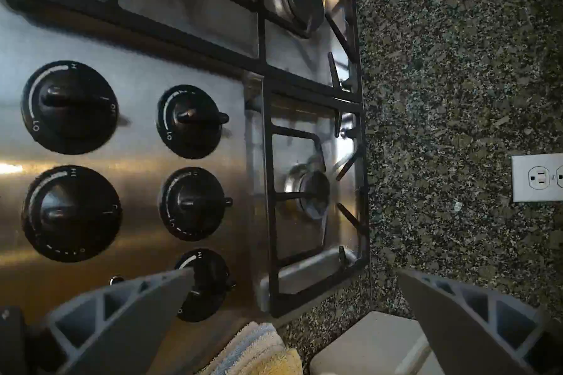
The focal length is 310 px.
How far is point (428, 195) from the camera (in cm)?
51.3
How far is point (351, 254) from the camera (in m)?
0.498
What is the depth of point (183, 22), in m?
0.283
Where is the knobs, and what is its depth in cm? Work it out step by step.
Pixel: (71, 108)
Edge pixels: (20, 108), (118, 108)
Span in pixels = 118 - 20 = 98 px
True span ~ 6.8 cm
Depth = focal length * true span / span in pixels = 310 * 6.8 / 98 = 21.5 cm
